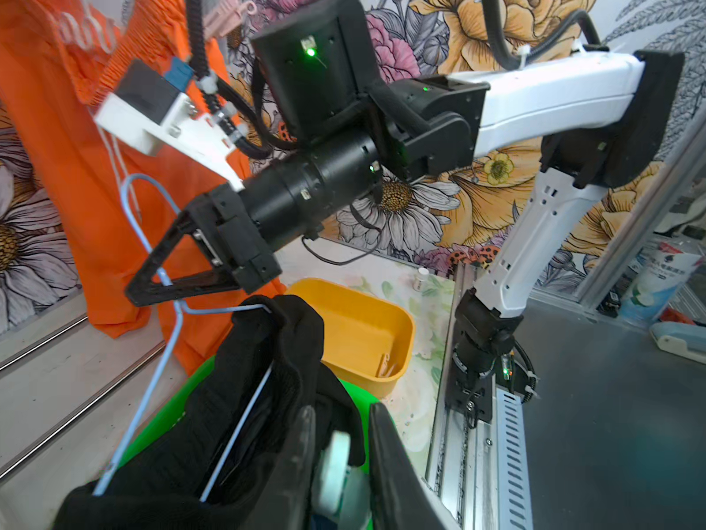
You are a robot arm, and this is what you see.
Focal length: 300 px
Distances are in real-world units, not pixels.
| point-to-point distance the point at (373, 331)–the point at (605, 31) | 632mm |
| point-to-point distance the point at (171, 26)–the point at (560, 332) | 802mm |
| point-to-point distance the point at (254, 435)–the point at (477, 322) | 343mm |
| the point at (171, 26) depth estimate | 284mm |
